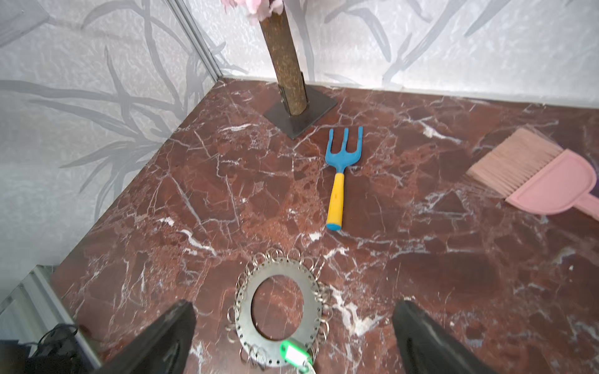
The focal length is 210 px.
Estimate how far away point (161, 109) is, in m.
0.671
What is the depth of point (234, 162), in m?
0.515
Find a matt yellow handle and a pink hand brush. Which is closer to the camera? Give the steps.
Matt yellow handle: pixel (335, 205), depth ≈ 36.4 cm
Pink hand brush: pixel (539, 168), depth ≈ 32.0 cm
Comparison: 32.0 < 36.4
Closer to the camera: pink hand brush
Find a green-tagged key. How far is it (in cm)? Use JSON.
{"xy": [294, 355], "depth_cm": 28.4}
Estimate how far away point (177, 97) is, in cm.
70.1
